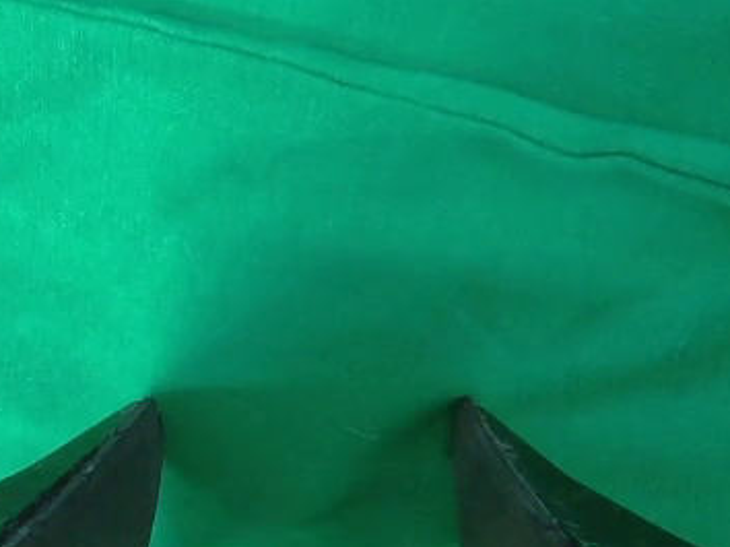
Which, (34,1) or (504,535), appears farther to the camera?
(34,1)

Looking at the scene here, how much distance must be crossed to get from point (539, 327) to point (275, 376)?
0.153 feet

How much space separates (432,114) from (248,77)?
29 millimetres

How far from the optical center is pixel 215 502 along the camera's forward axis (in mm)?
153

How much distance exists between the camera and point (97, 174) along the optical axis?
13.4cm

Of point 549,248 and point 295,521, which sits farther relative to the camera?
point 295,521

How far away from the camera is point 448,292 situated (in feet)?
0.447

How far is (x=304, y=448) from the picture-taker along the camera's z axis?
0.148 meters

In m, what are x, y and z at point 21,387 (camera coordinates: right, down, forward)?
(-0.064, 0.021, 0.148)

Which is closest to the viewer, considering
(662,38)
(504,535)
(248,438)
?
(504,535)

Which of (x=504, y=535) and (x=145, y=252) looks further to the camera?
(x=145, y=252)

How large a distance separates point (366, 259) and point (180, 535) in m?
0.068

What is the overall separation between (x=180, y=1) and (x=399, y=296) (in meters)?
0.058

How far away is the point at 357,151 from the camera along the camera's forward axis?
12.9cm

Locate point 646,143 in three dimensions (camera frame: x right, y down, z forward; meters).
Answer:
(0.043, -0.020, 0.126)

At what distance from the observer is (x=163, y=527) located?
0.155 meters

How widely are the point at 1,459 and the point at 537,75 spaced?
0.397 ft

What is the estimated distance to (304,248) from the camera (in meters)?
0.135

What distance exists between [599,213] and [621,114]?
0.60 inches

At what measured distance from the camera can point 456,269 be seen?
0.135 meters

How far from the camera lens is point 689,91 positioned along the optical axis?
0.125 m

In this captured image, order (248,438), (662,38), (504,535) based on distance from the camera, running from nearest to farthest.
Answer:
(504,535), (662,38), (248,438)

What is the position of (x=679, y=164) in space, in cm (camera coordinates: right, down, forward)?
(4.8, -1.7, 12.7)
